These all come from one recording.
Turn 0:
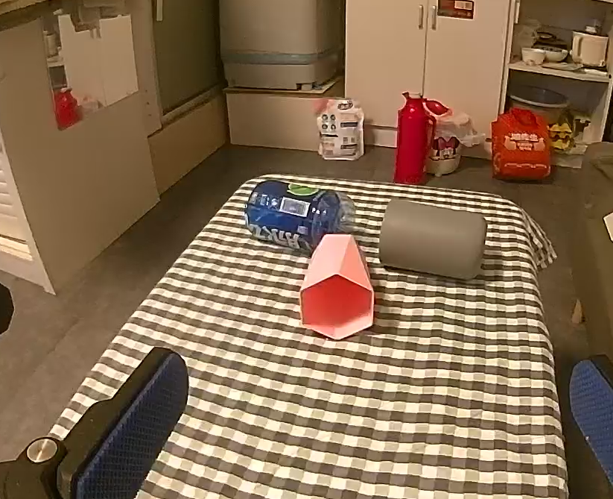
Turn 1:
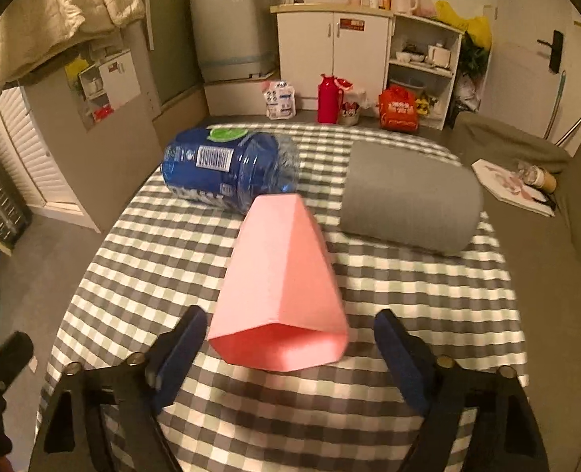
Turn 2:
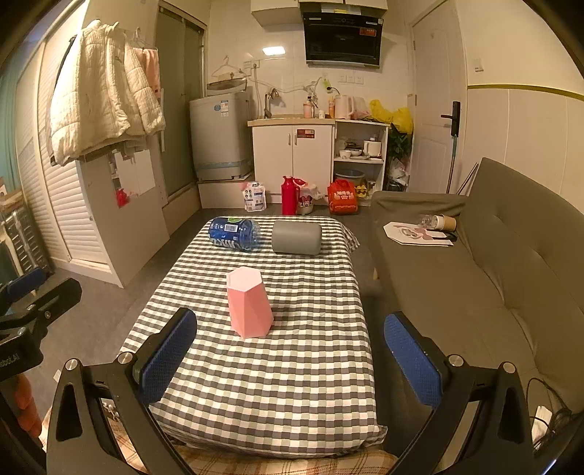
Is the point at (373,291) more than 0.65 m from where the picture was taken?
Yep.
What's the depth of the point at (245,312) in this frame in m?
0.29
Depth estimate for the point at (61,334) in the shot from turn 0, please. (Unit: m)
1.15
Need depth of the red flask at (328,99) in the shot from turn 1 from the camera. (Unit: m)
1.18
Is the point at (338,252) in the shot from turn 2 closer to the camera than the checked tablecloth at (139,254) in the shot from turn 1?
Nope.
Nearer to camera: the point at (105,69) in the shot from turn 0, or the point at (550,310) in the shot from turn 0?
point at (550,310) in the shot from turn 0
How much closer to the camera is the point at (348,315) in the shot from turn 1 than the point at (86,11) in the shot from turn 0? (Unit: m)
0.97
